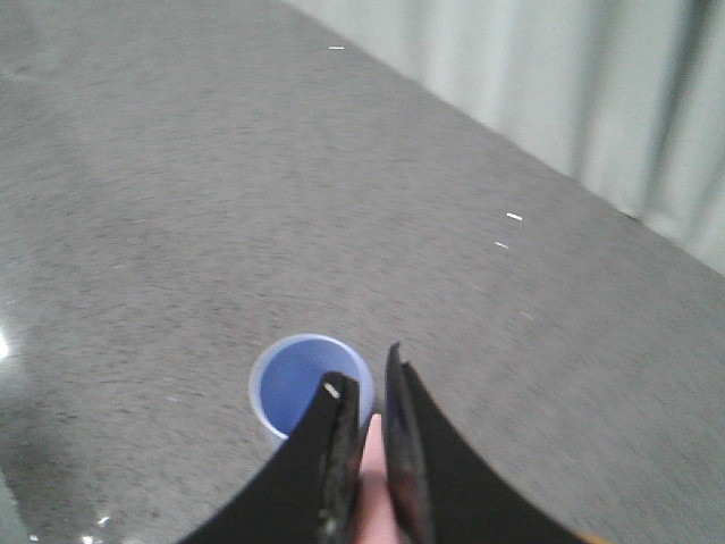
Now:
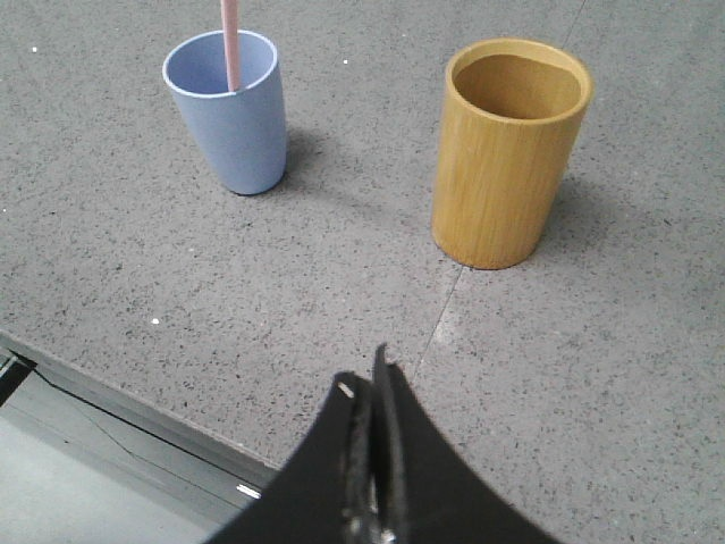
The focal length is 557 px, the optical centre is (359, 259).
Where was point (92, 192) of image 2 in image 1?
[162, 401]
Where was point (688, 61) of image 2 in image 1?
out of view
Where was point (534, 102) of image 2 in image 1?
out of view
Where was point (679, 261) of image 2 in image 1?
out of view
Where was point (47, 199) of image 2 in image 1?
[121, 392]
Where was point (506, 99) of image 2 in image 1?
out of view
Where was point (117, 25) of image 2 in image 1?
[261, 193]
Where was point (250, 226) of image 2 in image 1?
hidden
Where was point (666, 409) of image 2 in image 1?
out of view
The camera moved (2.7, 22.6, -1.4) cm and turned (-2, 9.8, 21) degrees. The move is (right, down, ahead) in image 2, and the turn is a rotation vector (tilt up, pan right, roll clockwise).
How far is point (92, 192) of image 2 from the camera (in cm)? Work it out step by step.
In image 1: (162, 401)
Lens distortion: small
With the camera's turn undone = (162, 401) rotated by (2, -9.8, -21) degrees = (119, 472)
Disparity in y = 472 − 192 = 280 px
Pixels from centre = 472 − 259 = 213 px
Depth = (focal length × move down − pixels from centre × move ahead) ÷ disparity = (557 × 22.6 − 213 × (-1.4)) ÷ 280 = (12588.2 − (-298.2)) ÷ 280 = 12886.4 ÷ 280 = 46.0 cm
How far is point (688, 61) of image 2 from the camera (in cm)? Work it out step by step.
In image 1: out of view, so can't triangulate
Depth by eye ≈ 53.7 cm
